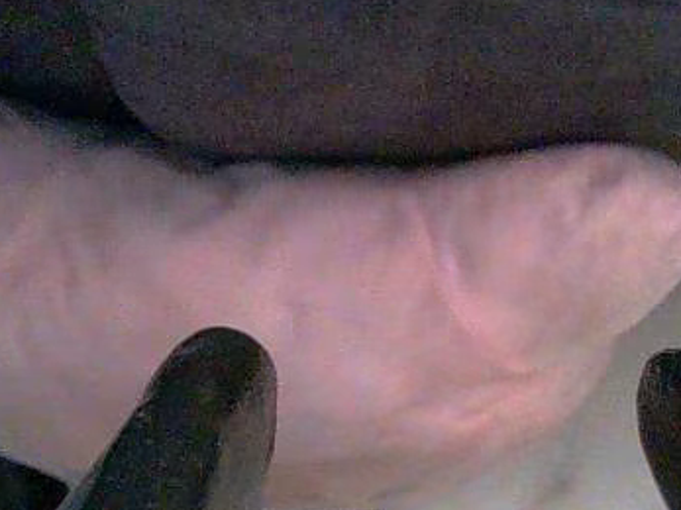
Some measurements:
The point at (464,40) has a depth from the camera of 252mm.
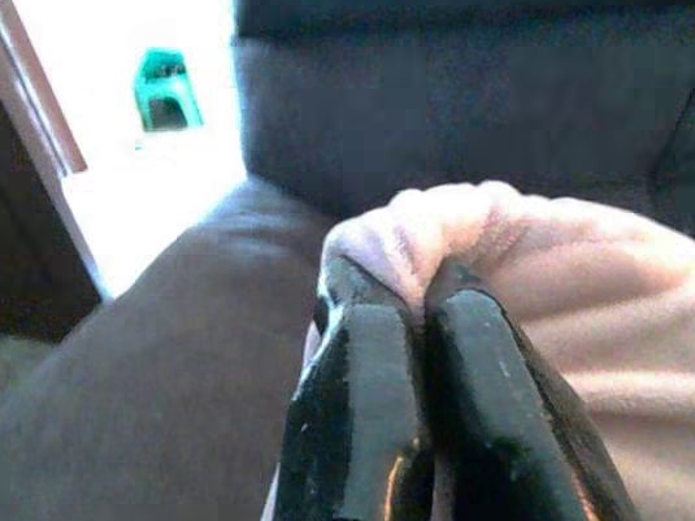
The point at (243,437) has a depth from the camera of 385mm.
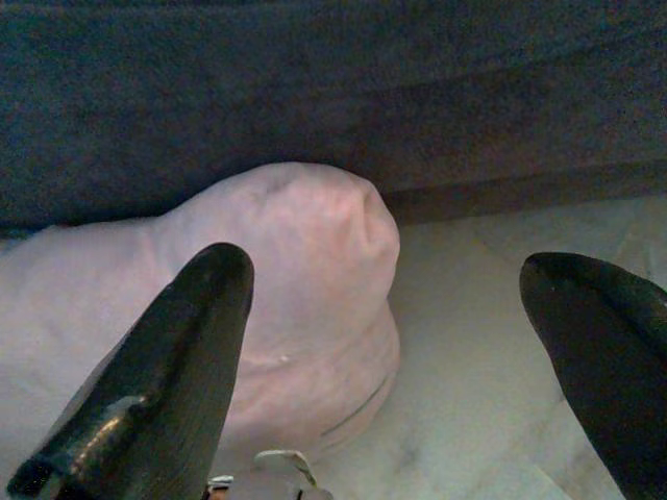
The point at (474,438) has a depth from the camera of 433mm.
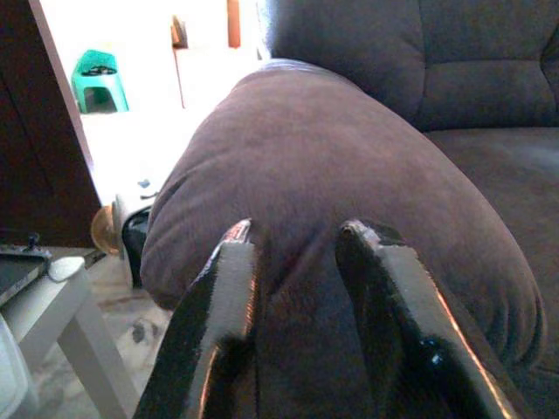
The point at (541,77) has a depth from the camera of 641mm.
